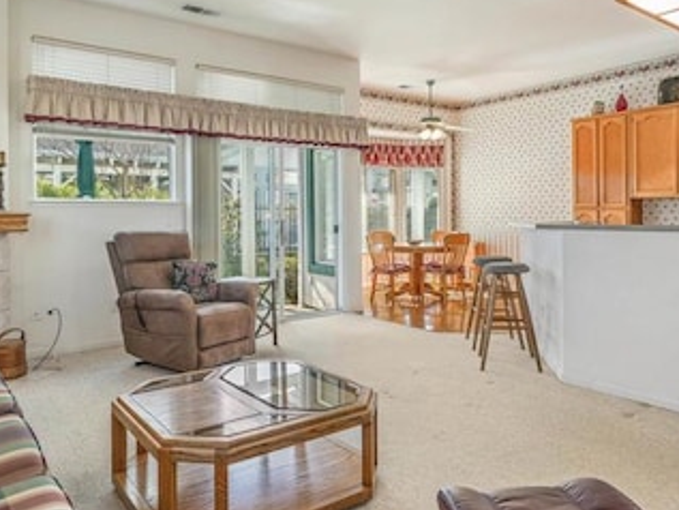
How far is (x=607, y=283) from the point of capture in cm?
344

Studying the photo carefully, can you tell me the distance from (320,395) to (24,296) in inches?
118

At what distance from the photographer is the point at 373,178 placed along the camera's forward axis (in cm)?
783

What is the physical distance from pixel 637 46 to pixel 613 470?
4679mm

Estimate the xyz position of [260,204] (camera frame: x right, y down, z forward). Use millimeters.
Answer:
(-833, -563, 5884)

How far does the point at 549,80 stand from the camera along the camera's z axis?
680 cm

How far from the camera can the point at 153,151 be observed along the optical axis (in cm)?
494

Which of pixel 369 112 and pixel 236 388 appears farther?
pixel 369 112

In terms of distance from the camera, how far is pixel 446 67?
624 cm

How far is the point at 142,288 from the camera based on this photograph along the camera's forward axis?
4.20 meters

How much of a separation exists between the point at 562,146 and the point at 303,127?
11.3 feet

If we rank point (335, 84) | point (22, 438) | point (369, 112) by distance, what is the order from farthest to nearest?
1. point (369, 112)
2. point (335, 84)
3. point (22, 438)

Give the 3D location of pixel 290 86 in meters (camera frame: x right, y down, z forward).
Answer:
(-0.50, -1.78, 5.65)

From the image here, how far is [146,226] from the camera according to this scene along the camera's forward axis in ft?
16.1

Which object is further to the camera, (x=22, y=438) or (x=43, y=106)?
(x=43, y=106)

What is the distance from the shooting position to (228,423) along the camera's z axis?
6.97 ft

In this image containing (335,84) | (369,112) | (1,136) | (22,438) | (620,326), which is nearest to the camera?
(22,438)

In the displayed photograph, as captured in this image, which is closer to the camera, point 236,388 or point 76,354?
point 236,388

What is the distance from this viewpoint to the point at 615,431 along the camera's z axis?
9.31ft

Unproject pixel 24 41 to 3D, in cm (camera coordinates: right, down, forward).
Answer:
(-242, -166, 421)

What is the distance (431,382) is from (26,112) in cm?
356

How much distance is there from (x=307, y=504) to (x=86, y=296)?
10.5 ft

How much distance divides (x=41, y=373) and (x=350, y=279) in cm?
323
